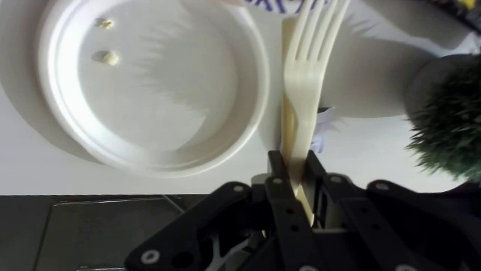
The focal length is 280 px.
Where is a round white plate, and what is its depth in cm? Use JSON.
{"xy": [161, 112], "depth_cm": 30.9}
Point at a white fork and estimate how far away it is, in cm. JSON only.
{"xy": [311, 44], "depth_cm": 13.8}
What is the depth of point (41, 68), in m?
0.262
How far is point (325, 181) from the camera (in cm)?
12.8
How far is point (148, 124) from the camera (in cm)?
31.5
